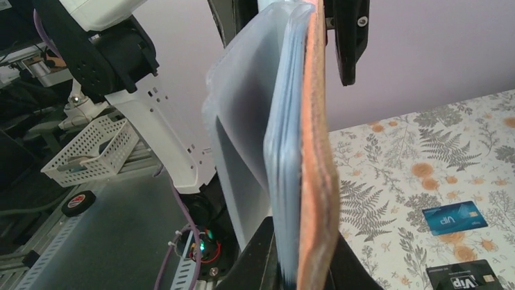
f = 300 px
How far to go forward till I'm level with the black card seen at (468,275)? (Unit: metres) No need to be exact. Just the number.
0.22

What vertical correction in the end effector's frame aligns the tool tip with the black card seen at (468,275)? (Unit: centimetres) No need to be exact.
down: 29

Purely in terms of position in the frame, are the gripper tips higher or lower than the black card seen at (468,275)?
higher

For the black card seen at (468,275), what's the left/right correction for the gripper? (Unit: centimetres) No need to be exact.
right: 23

